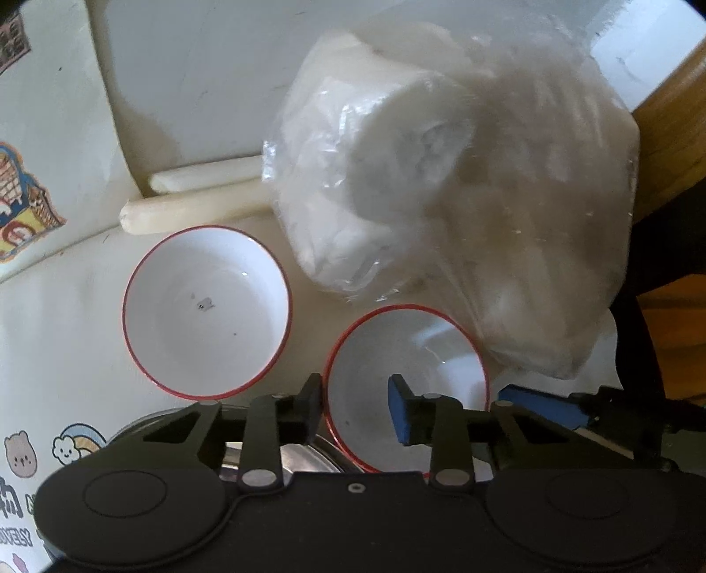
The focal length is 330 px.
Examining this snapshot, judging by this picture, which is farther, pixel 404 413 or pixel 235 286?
pixel 235 286

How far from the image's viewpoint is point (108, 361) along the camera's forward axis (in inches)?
6.39

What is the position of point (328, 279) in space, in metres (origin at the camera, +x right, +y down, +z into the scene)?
(-0.014, -0.011, 0.167)

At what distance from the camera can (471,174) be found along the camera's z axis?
0.107m

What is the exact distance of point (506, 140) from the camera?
88 millimetres

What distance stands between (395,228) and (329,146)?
5.3 centimetres

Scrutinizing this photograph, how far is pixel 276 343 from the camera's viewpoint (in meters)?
0.157

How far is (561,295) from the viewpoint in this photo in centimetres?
13.4

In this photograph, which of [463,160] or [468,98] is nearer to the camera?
[468,98]

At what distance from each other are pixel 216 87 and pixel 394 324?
16.2 cm

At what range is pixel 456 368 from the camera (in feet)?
0.595

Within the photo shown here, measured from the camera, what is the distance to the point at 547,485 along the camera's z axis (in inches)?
1.97

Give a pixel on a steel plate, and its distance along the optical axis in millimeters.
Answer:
(304, 453), 147 millimeters

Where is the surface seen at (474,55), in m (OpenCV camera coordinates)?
(0.038, -0.080, 0.080)

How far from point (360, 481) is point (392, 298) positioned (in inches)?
6.00

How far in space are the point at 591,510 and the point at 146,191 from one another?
0.255 meters

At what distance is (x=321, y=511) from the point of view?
50mm

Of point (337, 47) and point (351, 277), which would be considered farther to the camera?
point (351, 277)
